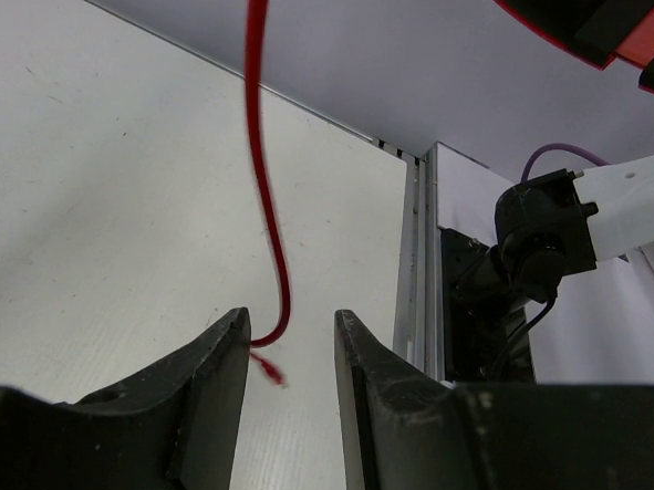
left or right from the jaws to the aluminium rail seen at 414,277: right
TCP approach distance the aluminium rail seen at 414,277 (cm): 20.5
